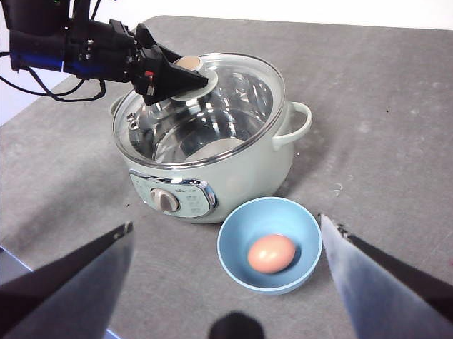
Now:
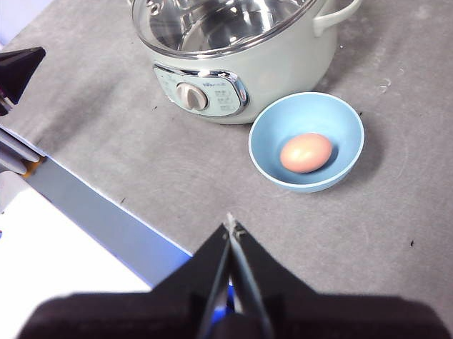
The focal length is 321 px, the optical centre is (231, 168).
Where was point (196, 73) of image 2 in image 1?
[169, 180]
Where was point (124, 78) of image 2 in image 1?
[99, 176]
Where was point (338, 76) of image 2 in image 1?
[297, 180]
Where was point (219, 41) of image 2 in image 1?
[191, 146]
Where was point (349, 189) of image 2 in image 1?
[314, 289]
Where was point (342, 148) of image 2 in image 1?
[304, 249]
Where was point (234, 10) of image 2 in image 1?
[204, 120]
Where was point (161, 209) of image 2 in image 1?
[126, 314]
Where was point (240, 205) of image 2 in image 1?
[209, 309]
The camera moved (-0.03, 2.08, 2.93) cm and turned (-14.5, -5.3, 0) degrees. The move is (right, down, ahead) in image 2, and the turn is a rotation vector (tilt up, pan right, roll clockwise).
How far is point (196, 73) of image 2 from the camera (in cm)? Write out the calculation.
In image 1: (169, 180)
Lens distortion: small
Without the rotation = (169, 180) rotated by (14.5, 5.3, 0) degrees = (198, 98)
Shift in y = 98 - 73 = 25 px
Pixels from centre = 98 - 168 = -70 px
Depth = (focal length * move down - pixels from centre * move ahead) / shift = (321 * 2.08 - (-70) * 2.93) / 25 = (667.68 - (-205.1)) / 25 = 872.78 / 25 = 34.9 cm
